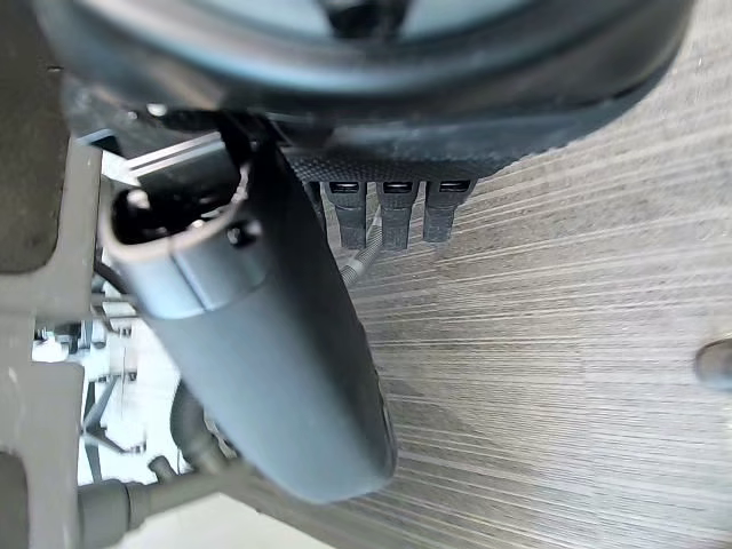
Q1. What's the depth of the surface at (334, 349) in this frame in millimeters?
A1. Approximately 61 mm.

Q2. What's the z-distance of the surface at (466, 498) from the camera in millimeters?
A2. It's 677 mm away.

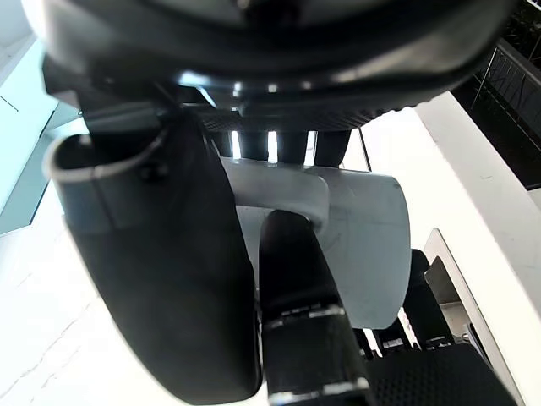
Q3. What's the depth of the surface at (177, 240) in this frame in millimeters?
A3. Approximately 53 mm.

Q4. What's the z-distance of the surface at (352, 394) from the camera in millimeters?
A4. It's 47 mm away.

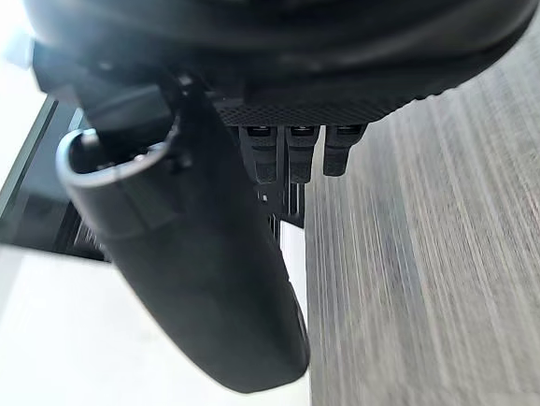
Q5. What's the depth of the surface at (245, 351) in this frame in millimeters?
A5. Approximately 65 mm.

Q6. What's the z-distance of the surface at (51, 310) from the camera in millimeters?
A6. It's 446 mm away.

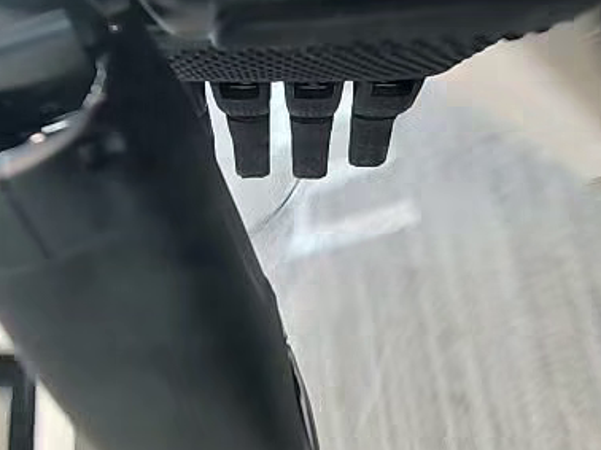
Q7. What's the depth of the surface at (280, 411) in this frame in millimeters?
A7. Approximately 66 mm.

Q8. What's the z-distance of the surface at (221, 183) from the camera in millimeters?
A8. It's 60 mm away.

